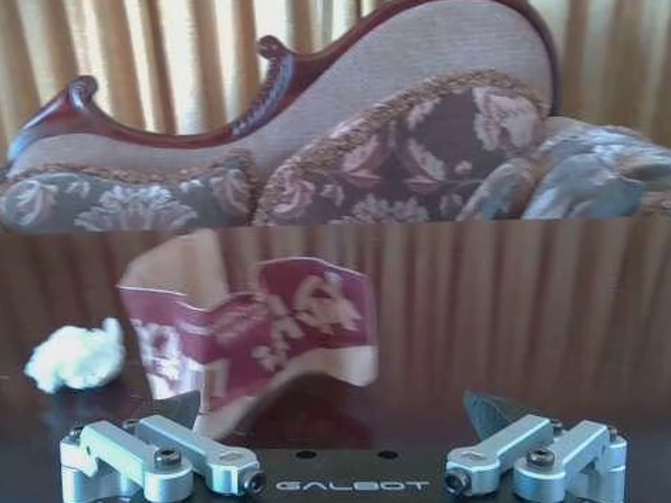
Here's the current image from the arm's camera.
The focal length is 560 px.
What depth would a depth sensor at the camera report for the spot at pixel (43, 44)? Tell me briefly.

Looks like 2.09 meters.

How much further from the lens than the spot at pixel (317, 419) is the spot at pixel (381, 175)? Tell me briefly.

I'd say 1.14 meters.

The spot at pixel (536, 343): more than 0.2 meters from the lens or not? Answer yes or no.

yes

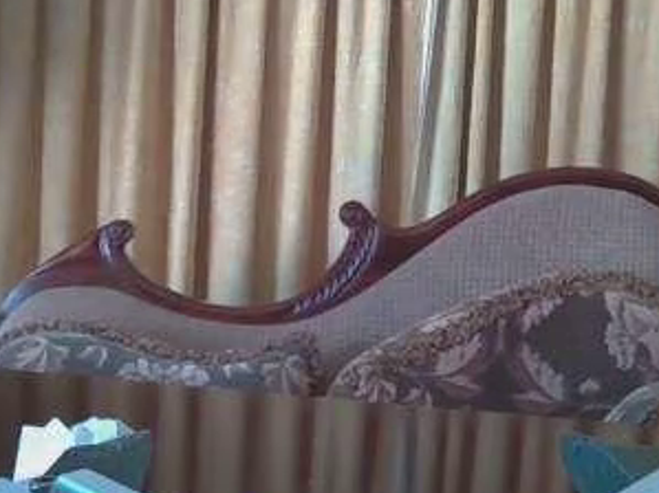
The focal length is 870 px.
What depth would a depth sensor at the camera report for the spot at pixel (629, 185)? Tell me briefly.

Looks like 1.92 meters.

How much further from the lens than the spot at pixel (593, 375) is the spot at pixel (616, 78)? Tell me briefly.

I'd say 0.82 meters.

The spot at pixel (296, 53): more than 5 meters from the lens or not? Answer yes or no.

no

